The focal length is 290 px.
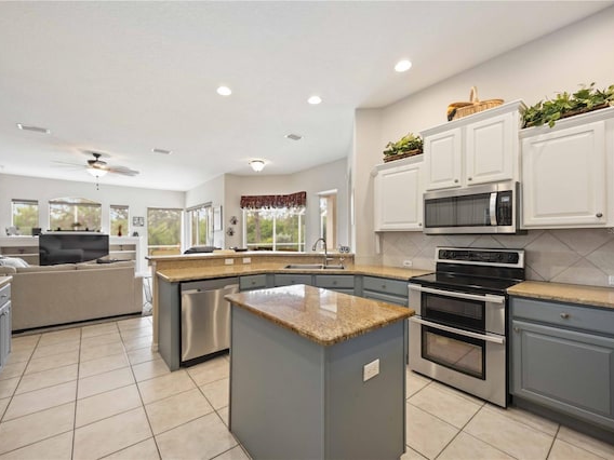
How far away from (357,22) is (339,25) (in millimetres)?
137

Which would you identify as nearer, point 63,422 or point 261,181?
point 63,422

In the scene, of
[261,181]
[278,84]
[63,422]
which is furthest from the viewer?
[261,181]

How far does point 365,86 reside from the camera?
129 inches

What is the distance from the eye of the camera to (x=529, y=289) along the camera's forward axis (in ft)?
7.08

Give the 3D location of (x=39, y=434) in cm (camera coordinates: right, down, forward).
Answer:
(-180, 137, 190)

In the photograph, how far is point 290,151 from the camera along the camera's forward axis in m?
5.67

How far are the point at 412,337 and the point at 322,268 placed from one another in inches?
50.4

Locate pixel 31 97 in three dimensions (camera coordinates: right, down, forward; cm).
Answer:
(-325, -156, 333)

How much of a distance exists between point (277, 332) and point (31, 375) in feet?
9.02

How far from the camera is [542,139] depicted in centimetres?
232

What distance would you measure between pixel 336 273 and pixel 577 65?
2.76m

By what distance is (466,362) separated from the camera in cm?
239

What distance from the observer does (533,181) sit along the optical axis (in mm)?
2368

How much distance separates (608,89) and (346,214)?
13.5 feet

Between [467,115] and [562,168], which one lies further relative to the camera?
[467,115]

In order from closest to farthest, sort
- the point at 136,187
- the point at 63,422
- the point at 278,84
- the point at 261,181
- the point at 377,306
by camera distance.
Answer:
the point at 377,306
the point at 63,422
the point at 278,84
the point at 261,181
the point at 136,187

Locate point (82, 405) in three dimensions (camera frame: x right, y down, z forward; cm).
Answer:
(-175, 137, 221)

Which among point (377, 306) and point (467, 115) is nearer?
point (377, 306)

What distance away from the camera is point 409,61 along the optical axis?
2.83m

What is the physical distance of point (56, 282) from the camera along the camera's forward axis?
12.3 ft

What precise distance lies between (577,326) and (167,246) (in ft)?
34.1

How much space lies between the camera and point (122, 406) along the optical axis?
2.21 metres
